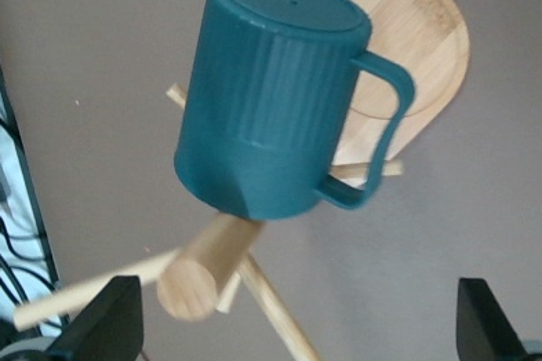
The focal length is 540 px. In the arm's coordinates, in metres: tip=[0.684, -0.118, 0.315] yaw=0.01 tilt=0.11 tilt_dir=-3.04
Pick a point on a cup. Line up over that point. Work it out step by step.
Cup: pixel (283, 54)
Going straight down, the gripper lands at: (360, 143)
Gap right in the image ≈ -0.015 m
Gap up in the image ≈ 0.078 m
Image right, in the arm's axes = (cos(yaw), sin(yaw)) = (cos(0.01), sin(0.01)) = (1.000, 0.010)
Image up, in the arm's axes = (-sin(yaw), cos(yaw)) = (-0.010, 1.000)
Move = gap right * image right + gap up * image up = -0.015 * (1.000, 0.010) + 0.078 * (-0.010, 1.000) = (-0.016, 0.078) m
Target = tip + move = (0.684, -0.118) + (-0.016, 0.078) = (0.668, -0.040) m
Length of the move = sqrt((-0.016)^2 + 0.078^2) = 0.080 m
Lined up already (within 0.02 m)? 0.080 >= 0.02, so no
